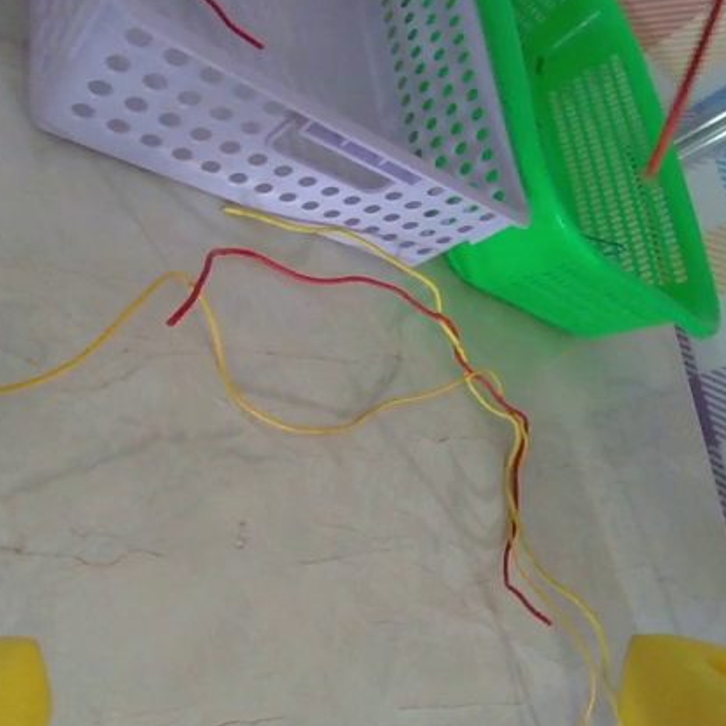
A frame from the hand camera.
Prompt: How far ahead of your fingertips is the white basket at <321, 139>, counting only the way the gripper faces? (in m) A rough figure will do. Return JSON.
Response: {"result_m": 0.23}

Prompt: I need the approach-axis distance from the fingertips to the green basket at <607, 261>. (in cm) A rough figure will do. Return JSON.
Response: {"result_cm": 33}

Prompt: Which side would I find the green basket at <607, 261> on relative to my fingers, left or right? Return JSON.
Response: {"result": "right"}

